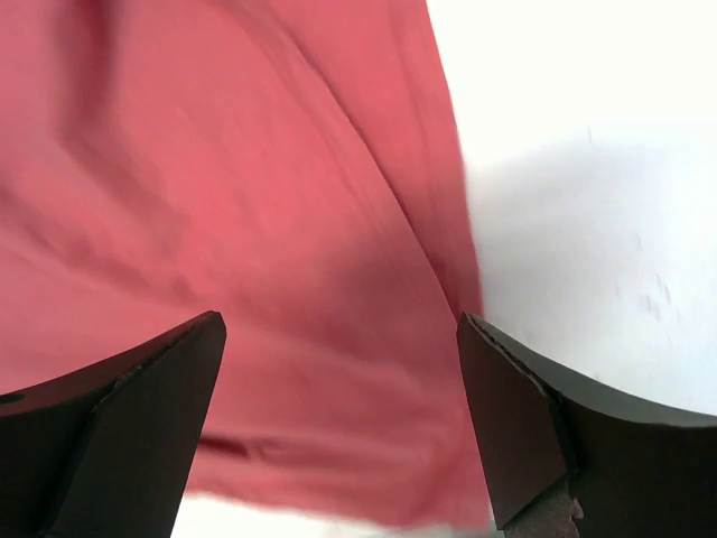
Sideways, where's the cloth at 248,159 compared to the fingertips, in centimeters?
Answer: Maybe 5.4 centimeters left.
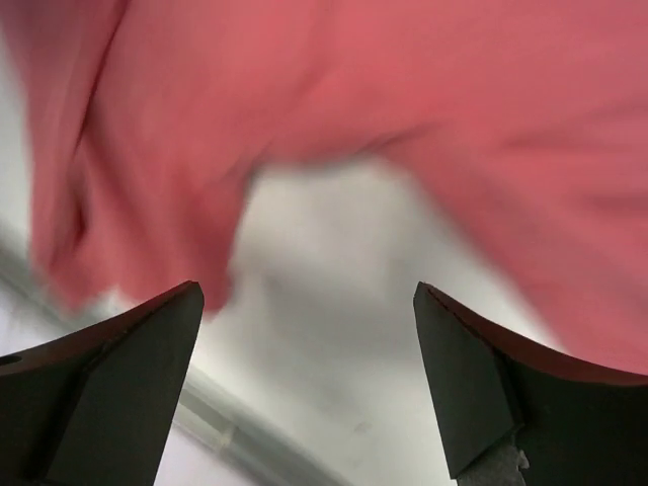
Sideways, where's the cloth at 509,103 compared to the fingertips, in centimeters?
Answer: Maybe 8.8 centimeters right.
